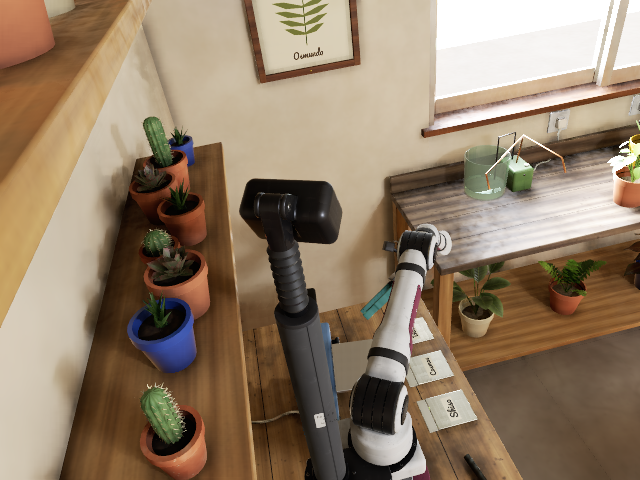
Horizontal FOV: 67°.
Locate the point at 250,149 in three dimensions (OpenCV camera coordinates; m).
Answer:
(-0.248, -0.323, 1.711)

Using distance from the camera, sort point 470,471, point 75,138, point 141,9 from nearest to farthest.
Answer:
point 75,138 < point 141,9 < point 470,471

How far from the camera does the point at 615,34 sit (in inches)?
70.26

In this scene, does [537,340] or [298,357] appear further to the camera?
[537,340]

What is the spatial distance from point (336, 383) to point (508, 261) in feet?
4.943

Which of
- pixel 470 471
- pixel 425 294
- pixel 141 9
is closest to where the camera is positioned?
pixel 141 9

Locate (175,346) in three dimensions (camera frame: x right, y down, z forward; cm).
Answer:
(-15.1, 11.2, 50.2)

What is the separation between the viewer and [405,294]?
2.751 feet

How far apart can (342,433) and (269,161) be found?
1.121 metres

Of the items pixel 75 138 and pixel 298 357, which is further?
pixel 298 357

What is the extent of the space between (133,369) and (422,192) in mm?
1498

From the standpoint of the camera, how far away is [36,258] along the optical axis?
0.496 m

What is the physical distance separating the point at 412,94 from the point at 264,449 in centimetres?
127.0

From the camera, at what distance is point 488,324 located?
1939 millimetres

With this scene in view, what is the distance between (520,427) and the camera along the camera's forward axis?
1.853 m

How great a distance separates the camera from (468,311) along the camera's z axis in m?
1.988

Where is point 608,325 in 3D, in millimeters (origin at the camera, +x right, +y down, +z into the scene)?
(1172, 347, 1948)

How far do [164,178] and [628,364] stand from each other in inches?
81.70

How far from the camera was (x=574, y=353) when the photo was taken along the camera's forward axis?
6.860ft

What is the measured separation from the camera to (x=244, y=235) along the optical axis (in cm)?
191.4

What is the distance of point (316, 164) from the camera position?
1.799 m

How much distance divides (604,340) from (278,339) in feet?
5.295

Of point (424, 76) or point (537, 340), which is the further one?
point (537, 340)
